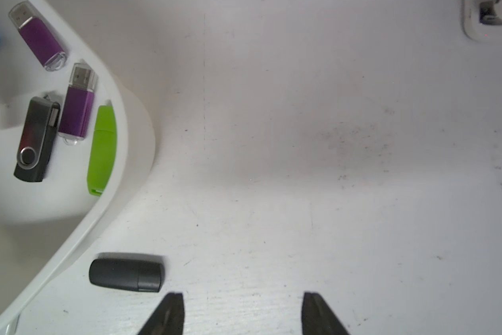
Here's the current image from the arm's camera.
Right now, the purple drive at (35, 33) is 8.6 inches from the gripper tips.
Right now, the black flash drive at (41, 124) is 7.0 inches from the gripper tips.
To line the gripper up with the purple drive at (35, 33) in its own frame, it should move 5.7 inches to the left and 3.0 inches up.
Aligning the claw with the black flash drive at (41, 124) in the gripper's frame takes 5.4 inches to the left and 0.9 inches up.
